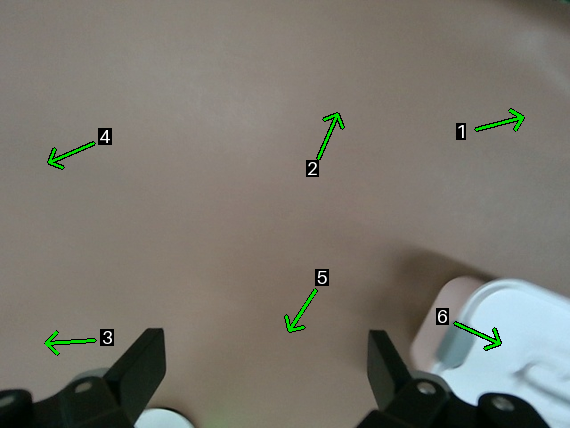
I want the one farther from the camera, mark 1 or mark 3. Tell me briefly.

Mark 3, it's more distant.

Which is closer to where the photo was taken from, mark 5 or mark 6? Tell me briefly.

It looks like mark 6 is nearer.

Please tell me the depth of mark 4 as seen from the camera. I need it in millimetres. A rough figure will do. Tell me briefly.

630 mm.

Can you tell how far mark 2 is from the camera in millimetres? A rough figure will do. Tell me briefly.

About 597 mm from the camera.

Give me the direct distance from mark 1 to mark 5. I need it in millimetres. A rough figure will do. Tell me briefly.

I'd say 557 mm.

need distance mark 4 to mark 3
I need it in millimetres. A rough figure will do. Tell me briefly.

357 mm

